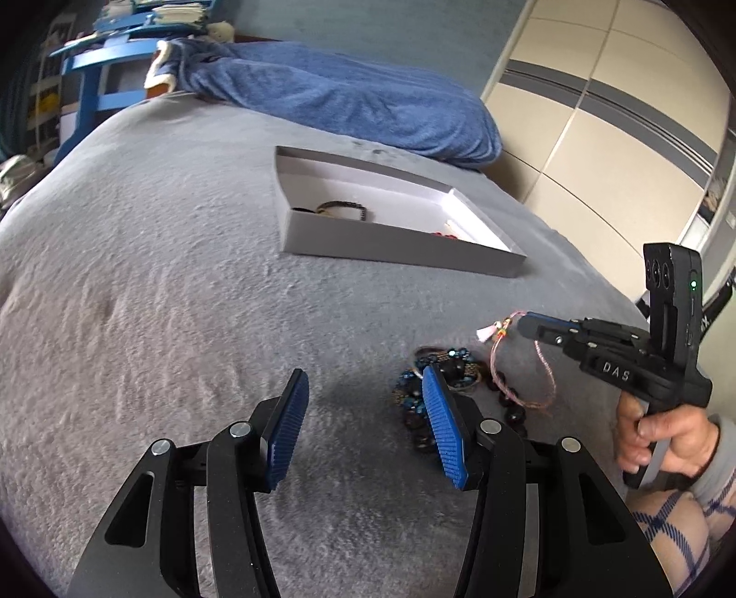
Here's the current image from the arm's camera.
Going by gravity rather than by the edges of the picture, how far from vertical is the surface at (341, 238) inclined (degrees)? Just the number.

3

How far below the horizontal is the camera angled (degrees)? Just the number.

38

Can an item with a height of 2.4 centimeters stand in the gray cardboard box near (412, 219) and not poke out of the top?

yep

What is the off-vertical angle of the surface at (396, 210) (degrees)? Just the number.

88

